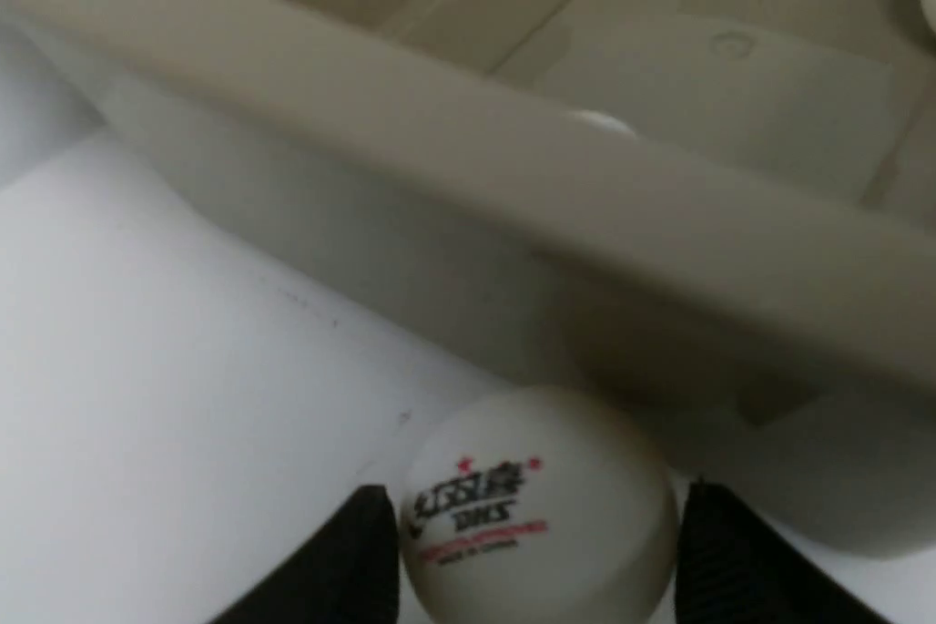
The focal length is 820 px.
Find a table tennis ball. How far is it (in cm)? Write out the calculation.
Pixel: (538, 522)
Opposite edges: (401, 521), (676, 521)
Span in pixels = 676 − 401 = 275 px
Real span ≈ 3.5 cm
Depth = focal length × real span ÷ span in pixels = 820 × 3.5 ÷ 275 = 10.4 cm
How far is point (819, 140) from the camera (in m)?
0.194
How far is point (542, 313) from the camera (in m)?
0.107
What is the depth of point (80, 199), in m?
0.192
